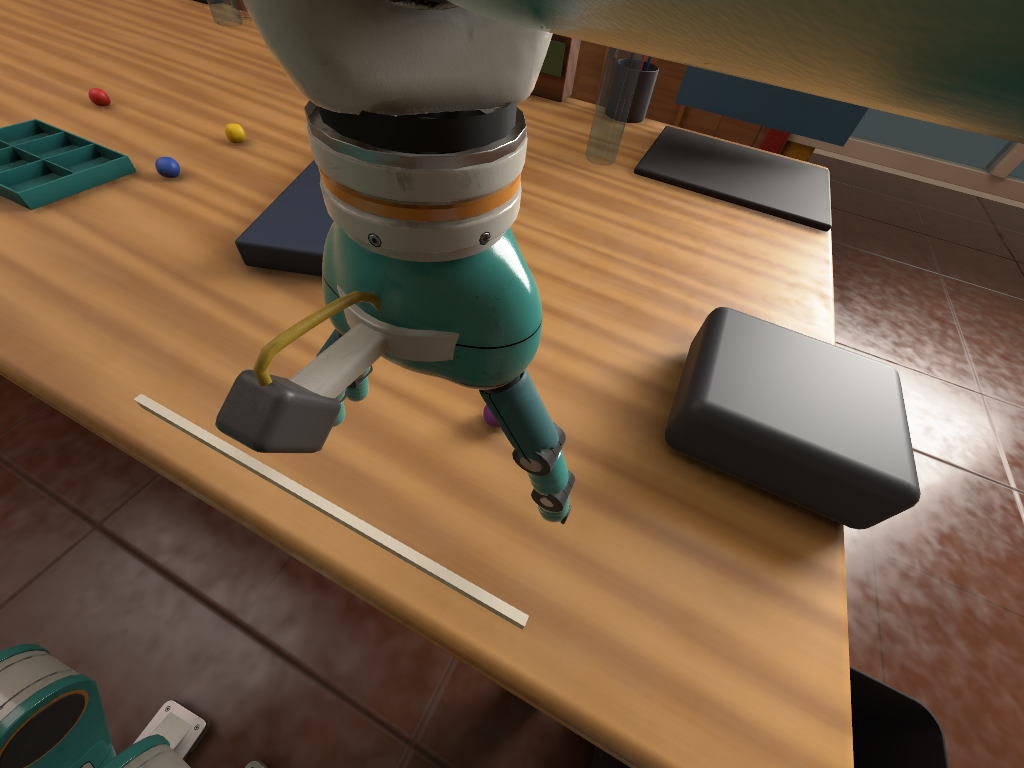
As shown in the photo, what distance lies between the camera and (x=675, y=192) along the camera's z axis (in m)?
0.732

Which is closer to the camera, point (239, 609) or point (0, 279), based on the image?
point (0, 279)

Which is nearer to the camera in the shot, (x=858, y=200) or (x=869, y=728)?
(x=869, y=728)

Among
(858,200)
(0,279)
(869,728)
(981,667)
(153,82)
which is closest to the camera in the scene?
(0,279)

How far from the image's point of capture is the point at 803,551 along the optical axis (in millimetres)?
339

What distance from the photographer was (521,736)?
833mm

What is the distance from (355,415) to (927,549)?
1.594 metres

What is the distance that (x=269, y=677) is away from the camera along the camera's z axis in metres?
0.854

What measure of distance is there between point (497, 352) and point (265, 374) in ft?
0.226

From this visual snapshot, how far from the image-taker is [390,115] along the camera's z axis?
0.092m

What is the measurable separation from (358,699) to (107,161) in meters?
1.032

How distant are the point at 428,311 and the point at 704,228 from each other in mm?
664

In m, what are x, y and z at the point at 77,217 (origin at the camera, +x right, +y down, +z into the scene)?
(-0.547, -0.210, 0.525)

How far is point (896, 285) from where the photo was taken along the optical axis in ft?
6.676

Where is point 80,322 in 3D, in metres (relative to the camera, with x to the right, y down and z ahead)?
(-0.433, -0.062, 0.418)

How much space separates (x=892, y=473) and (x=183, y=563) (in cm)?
128.8

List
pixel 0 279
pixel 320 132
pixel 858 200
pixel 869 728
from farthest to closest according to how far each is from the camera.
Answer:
1. pixel 858 200
2. pixel 869 728
3. pixel 0 279
4. pixel 320 132

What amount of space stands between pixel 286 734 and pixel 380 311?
1.041 meters

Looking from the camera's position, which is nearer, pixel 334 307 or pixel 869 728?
pixel 334 307

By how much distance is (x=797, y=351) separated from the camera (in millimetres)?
389

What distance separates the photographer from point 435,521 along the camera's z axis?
0.326m

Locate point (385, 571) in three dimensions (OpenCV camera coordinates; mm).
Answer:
(-91, 135, 300)

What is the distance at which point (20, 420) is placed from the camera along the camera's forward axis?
3.790 feet
